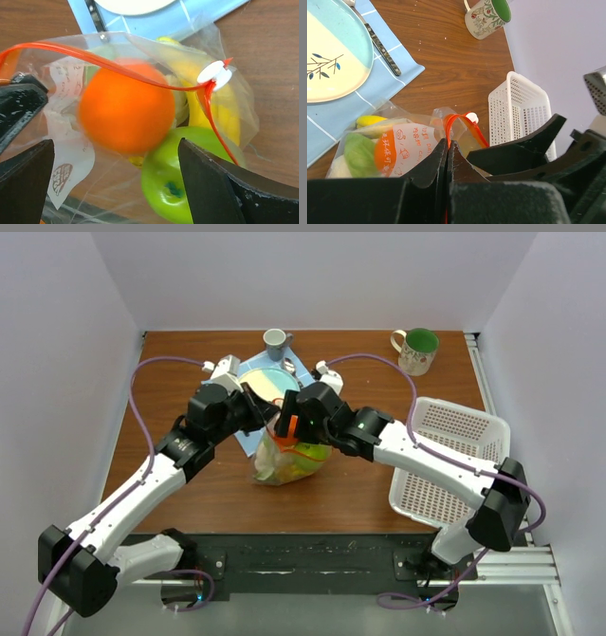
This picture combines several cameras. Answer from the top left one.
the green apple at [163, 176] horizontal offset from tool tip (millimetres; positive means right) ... 39
